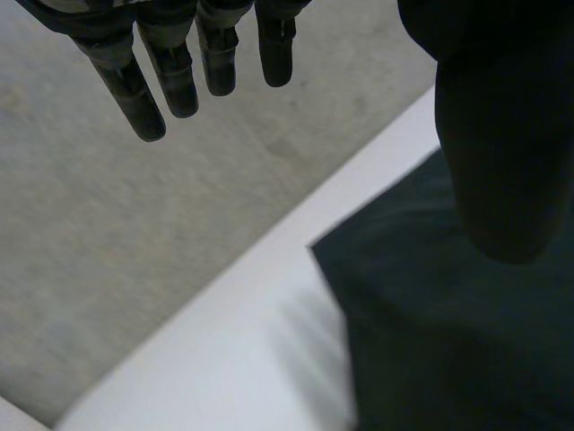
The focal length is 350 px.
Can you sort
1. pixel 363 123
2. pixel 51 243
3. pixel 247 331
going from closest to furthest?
pixel 247 331 < pixel 51 243 < pixel 363 123

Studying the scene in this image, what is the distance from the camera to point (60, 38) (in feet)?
1.657

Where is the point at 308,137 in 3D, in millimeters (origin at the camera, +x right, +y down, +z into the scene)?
(39, -150, 654)

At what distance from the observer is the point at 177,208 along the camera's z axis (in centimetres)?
59.4

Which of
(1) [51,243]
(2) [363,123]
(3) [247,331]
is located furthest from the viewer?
(2) [363,123]

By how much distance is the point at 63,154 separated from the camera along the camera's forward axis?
528 millimetres

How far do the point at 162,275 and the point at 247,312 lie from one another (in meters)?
0.207

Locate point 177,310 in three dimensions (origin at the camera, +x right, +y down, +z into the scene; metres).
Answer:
(-0.194, 0.161, 0.615)

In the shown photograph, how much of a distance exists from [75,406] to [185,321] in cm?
23.2

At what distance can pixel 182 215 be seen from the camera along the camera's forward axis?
599mm

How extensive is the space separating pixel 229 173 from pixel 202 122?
0.314ft

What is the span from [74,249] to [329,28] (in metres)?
0.576

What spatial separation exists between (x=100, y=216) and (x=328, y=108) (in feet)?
1.439

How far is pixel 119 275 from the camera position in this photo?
57.9 centimetres

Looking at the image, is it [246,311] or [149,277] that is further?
[149,277]

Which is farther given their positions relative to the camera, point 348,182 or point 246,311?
point 348,182

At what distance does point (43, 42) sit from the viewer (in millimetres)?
500

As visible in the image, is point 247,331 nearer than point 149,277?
Yes

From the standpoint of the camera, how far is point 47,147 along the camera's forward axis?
0.519 m

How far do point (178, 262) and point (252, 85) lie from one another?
0.330 metres

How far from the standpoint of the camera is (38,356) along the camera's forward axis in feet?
1.825

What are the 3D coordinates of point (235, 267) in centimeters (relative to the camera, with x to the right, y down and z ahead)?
(-9.2, 8.6, 62.0)

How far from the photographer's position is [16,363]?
54.8 cm
